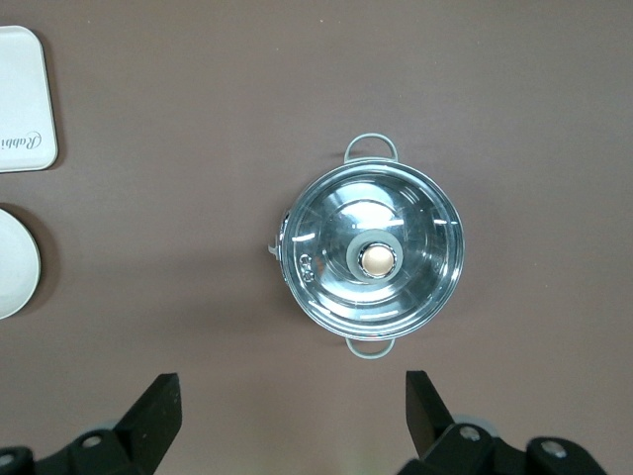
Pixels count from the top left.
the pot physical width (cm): 24
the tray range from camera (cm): 61
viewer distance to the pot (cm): 45
